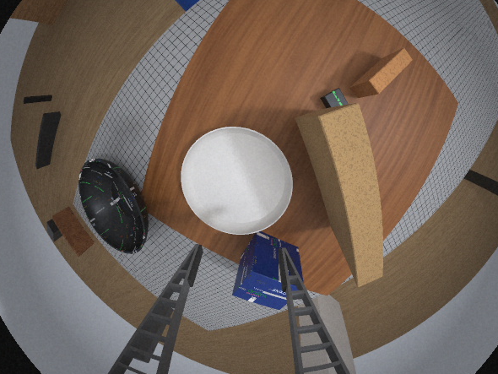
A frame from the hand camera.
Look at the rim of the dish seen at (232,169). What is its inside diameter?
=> 0.132 metres
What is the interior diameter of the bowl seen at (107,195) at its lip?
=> 0.152 metres
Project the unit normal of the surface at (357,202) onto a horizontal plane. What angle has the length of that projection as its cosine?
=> 90°
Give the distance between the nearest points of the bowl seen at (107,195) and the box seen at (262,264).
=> 0.136 metres
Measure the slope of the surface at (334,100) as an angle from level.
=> 0°
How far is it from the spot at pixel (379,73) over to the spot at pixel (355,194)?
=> 0.127 metres
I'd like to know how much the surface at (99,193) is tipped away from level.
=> 46°
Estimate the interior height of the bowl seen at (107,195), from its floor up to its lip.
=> 0.049 metres
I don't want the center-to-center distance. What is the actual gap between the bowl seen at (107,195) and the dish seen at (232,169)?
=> 0.061 metres
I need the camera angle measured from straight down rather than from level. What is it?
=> 22°
